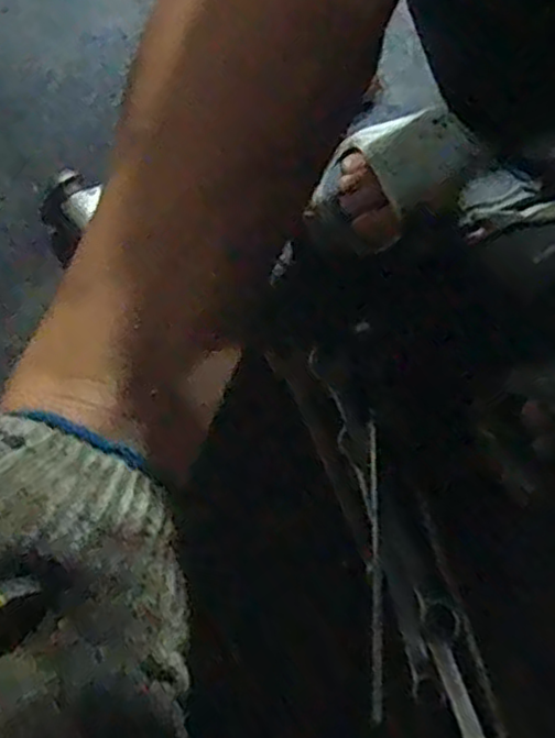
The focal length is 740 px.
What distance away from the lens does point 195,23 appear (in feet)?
0.821

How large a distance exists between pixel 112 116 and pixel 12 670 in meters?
0.524

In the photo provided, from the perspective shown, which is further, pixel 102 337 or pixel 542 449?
pixel 542 449

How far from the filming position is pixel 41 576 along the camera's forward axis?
21.7cm

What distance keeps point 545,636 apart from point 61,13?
2.095 feet

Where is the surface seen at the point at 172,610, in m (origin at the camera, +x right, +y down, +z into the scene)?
(-0.032, 0.069, 0.233)

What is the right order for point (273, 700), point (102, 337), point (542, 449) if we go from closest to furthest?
point (102, 337) < point (273, 700) < point (542, 449)

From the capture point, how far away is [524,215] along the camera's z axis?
2.213 ft

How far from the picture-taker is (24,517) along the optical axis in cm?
21.2

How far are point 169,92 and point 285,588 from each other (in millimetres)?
417

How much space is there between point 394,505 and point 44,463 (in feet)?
1.408

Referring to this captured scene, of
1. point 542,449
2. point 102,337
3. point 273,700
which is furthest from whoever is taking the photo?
point 542,449

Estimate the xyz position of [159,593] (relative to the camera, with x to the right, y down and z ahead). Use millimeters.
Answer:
(-36, 64, 231)

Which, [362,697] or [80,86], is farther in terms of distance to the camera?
[80,86]

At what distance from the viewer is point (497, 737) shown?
0.543 meters

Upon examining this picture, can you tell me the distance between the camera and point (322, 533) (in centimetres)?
59.6

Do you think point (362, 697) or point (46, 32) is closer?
point (362, 697)

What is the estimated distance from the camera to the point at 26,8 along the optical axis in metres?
0.650

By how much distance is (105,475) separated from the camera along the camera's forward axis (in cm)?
23.2

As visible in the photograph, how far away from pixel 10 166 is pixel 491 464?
457 millimetres

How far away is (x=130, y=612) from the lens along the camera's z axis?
0.738 feet

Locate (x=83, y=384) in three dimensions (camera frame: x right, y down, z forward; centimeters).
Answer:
(-6.4, 0.5, 24.2)

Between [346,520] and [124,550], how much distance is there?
0.390 metres
